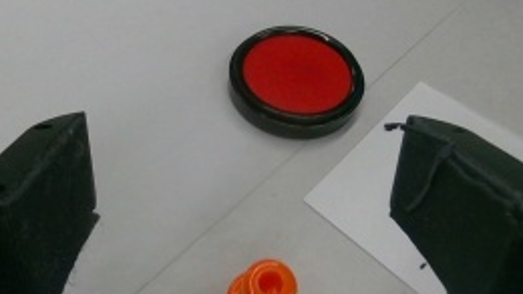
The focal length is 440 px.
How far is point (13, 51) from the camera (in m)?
0.237
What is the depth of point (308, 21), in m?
0.260
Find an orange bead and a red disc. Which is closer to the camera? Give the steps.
Orange bead: pixel (264, 288), depth ≈ 14.4 cm
Red disc: pixel (296, 71), depth ≈ 22.2 cm
Comparison: 14.4 < 22.2
Closer to the camera: orange bead
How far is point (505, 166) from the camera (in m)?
0.083
